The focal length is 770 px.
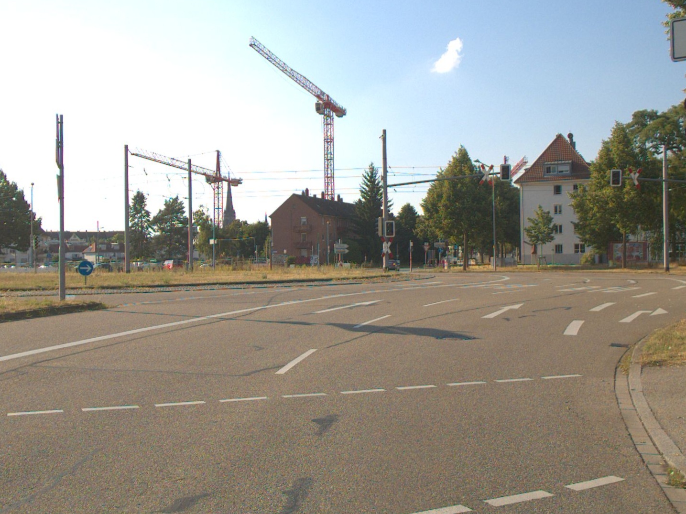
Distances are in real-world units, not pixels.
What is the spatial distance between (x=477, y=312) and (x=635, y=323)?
13.2 feet

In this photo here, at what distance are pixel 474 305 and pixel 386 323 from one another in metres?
5.58

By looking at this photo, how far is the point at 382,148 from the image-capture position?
4861 cm

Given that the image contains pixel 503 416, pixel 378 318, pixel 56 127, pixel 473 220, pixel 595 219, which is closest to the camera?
pixel 503 416

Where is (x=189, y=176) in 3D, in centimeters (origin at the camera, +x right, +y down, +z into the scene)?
(-1223, -610, 6097)

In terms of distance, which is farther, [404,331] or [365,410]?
[404,331]

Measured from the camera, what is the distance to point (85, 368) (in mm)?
10409

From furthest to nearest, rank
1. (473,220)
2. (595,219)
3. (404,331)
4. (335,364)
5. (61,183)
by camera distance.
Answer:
1. (473,220)
2. (595,219)
3. (61,183)
4. (404,331)
5. (335,364)

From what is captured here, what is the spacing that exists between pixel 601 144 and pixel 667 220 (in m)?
7.92

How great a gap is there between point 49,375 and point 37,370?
53 cm

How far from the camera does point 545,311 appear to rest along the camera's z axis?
1978cm

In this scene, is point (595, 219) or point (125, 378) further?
point (595, 219)

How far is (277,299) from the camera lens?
24576mm

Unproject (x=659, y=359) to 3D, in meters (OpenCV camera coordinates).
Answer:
(4.39, 1.36, 10.88)

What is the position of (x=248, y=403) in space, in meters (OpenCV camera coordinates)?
(-0.98, 1.44, 7.93)

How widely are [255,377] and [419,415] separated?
2.85 m

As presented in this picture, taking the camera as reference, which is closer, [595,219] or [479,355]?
[479,355]

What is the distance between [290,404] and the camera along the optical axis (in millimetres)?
8058

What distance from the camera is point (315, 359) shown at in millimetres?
11302

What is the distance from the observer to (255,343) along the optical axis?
43.8ft

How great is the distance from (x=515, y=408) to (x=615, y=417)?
947mm

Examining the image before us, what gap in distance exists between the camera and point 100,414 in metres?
7.22

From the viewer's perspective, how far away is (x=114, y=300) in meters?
24.2
